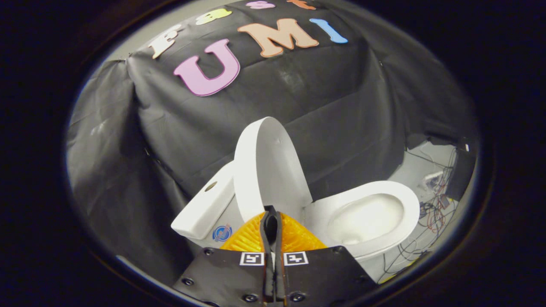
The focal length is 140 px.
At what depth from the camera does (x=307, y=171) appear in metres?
0.71

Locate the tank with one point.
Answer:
[205,209]

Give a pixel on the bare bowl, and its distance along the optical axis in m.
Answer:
(366, 218), 0.356 m

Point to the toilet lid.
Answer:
(272, 171)

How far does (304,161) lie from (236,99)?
0.47 m

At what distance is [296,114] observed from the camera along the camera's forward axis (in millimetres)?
622

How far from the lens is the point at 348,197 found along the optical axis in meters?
0.42

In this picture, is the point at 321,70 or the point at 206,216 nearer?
the point at 206,216

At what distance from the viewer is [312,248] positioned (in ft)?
0.24

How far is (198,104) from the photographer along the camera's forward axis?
1.791 feet

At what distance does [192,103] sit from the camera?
53.9cm

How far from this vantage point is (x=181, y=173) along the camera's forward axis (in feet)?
1.99

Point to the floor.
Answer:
(412,169)

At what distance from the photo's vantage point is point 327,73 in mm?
559

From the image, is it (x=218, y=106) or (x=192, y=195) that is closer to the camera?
(x=218, y=106)

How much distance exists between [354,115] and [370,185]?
46.4cm

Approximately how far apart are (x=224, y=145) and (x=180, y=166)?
0.901ft

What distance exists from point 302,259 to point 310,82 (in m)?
0.71

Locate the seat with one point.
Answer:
(409, 201)

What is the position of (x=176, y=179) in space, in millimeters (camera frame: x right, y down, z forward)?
(-509, 148, 598)

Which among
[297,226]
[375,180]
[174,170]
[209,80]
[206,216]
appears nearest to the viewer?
[297,226]

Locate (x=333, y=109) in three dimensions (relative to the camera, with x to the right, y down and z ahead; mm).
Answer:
(300, -255, 634)
